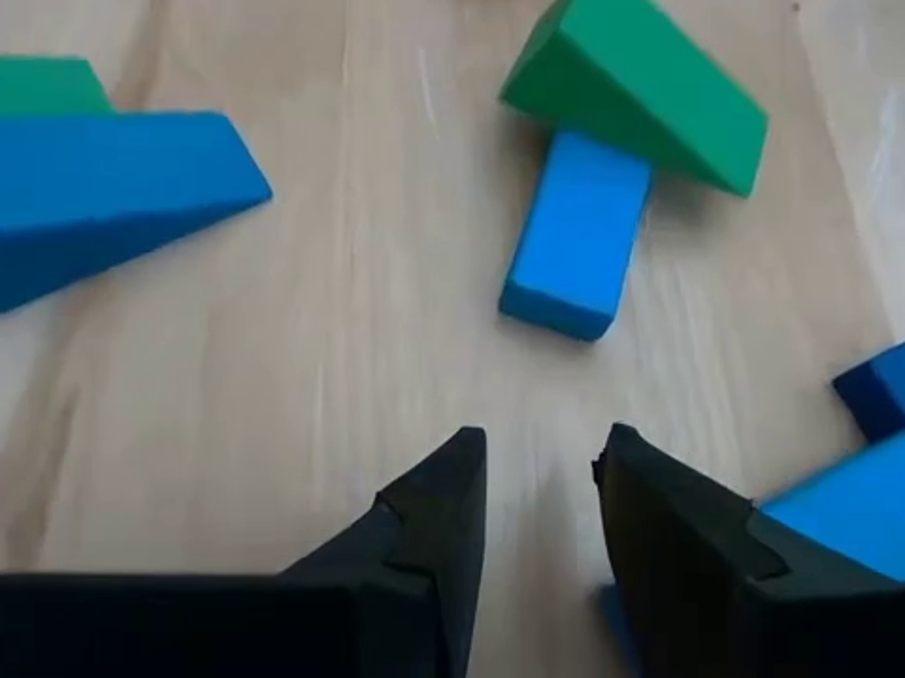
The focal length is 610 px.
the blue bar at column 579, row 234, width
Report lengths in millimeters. 24 mm.
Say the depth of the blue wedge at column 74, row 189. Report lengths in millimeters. 121 mm.
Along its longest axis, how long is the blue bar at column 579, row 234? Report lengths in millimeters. 46 mm.
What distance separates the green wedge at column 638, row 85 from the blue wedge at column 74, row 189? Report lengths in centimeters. 11.9 cm.
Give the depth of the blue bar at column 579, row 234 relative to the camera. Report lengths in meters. 0.135 m.
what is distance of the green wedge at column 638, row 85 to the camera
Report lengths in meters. 0.132 m.
